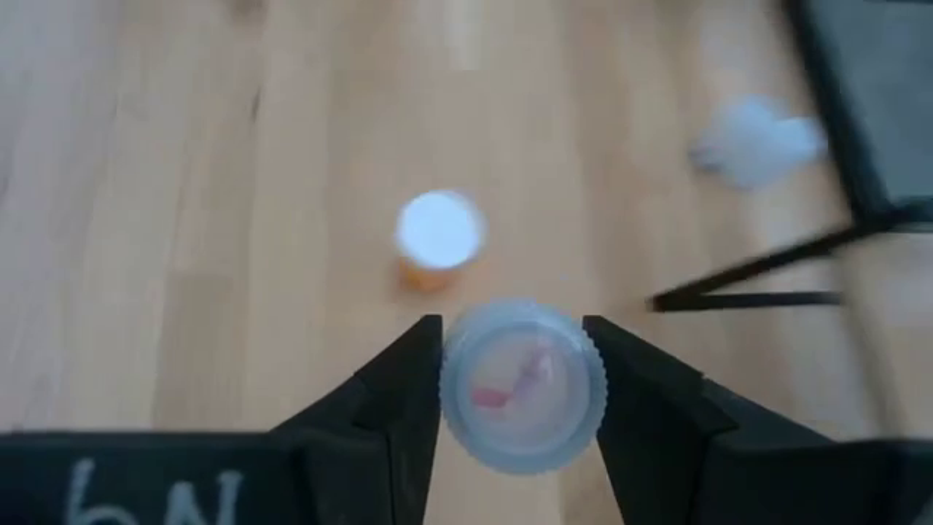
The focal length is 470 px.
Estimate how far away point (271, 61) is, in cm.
34.1
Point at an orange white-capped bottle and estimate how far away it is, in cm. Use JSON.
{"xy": [442, 225], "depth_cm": 25.7}
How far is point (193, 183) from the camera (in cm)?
30.4
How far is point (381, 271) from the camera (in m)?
0.311
